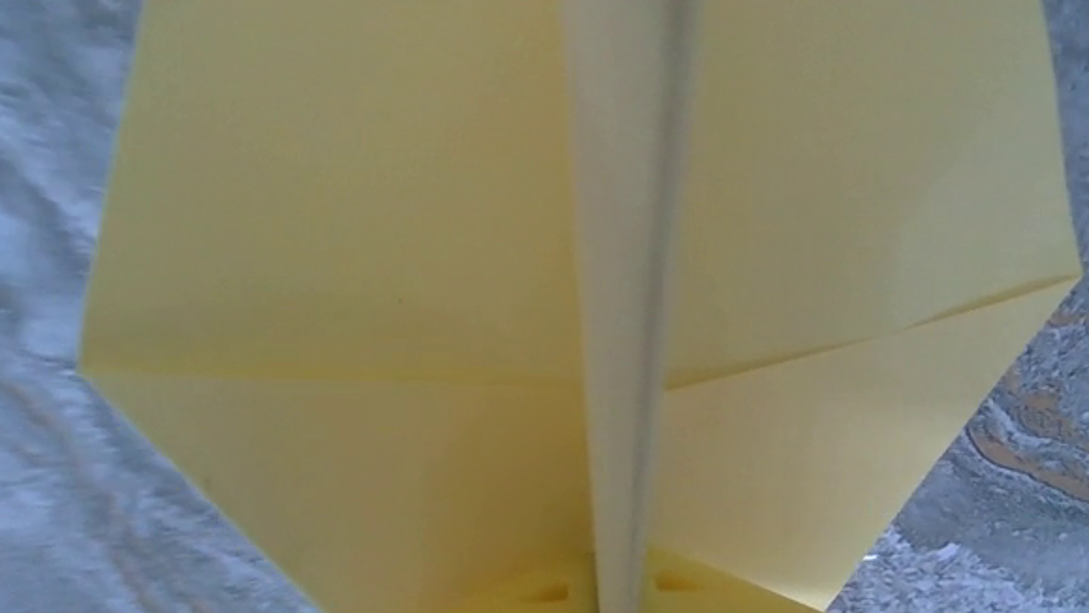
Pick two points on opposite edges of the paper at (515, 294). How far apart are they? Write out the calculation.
Real size ≈ 12.9 cm
Endpoints: (91, 294), (1061, 294)
Size in the image = 1061 − 91 = 970 px
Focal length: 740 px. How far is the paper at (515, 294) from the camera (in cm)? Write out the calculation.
Depth = focal length × real size ÷ size in the image = 740 × 12.9 ÷ 970 = 9.8 cm
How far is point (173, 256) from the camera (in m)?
0.091
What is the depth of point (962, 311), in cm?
9.7
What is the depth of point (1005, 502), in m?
0.111
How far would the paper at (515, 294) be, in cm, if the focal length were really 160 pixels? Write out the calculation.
Depth = focal length × real size ÷ size in the image = 160 × 12.9 ÷ 970 = 2.1 cm
